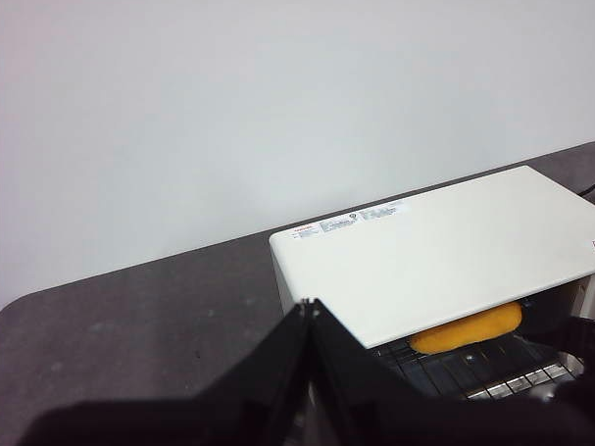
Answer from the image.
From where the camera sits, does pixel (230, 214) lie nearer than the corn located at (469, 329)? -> No
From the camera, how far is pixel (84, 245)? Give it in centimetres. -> Approximately 82.9 centimetres
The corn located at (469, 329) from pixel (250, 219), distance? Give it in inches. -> Approximately 22.4 inches
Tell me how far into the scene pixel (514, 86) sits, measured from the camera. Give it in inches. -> Approximately 35.3 inches
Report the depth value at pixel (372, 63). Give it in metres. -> Approximately 0.799 metres
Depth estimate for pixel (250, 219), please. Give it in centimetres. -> Approximately 90.1 centimetres
